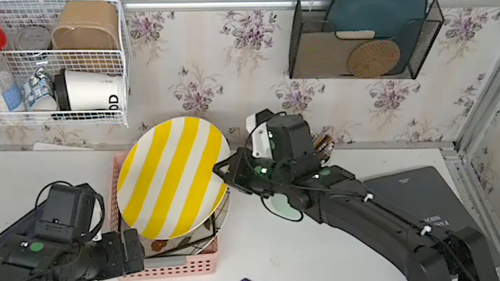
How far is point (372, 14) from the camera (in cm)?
94.1
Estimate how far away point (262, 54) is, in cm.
109.5
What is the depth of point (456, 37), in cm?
106.3
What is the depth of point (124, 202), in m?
1.009
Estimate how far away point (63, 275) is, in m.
0.593
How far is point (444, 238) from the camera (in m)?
0.568
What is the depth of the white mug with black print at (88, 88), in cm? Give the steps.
Endpoints: (53, 88), (124, 88)
Physical size ≈ 12.7 cm
Size in the image = 124 − 53 = 71 px
Focal length ≈ 510 px
Depth = focal length × physical size ÷ size in the image = 510 × 12.7 ÷ 71 = 91.2 cm
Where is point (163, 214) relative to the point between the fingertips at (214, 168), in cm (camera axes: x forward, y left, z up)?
2.3, 9.6, -8.6
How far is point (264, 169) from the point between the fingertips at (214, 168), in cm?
14.1
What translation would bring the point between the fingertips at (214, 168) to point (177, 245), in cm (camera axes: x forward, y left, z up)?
3.1, 6.9, -14.6
